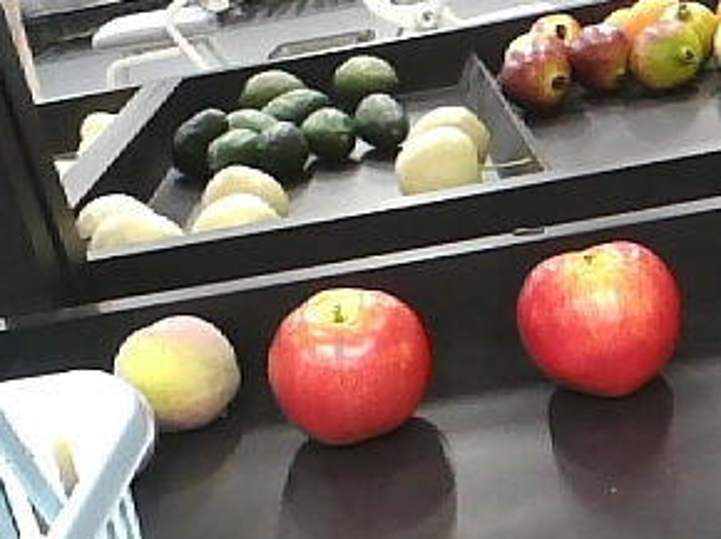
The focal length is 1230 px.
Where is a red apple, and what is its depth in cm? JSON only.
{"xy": [595, 309], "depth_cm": 70.9}
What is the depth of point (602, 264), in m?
0.729
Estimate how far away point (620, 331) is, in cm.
70.7
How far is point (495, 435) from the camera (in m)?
0.734
